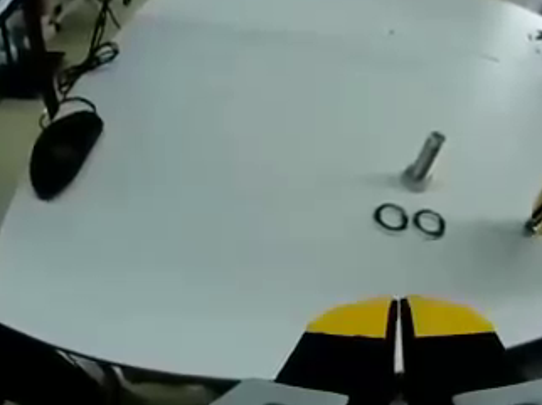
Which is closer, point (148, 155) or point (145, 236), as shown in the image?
point (145, 236)

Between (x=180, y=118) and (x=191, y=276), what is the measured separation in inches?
7.64

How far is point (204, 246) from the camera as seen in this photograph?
1.019ft

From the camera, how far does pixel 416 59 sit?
0.545 metres

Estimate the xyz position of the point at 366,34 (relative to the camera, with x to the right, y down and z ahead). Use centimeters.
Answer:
(16.3, -30.7, 58.2)

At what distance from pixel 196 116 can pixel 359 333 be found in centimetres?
36.3

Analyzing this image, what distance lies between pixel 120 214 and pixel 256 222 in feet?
0.437

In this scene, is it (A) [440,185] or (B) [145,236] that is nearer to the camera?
(B) [145,236]

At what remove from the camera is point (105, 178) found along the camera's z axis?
34.3 centimetres

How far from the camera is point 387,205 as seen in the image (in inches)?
13.68

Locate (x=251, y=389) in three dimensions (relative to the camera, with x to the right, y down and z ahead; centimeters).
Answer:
(-0.7, 3.9, 6.8)

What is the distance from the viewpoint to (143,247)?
304mm

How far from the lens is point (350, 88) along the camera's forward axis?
468 mm

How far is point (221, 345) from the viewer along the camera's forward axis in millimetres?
260

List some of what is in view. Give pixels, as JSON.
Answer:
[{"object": "black mouse", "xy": [64, 150]}]

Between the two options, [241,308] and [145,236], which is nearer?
[241,308]

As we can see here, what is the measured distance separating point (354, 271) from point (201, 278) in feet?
0.430

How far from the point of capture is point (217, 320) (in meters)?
0.272
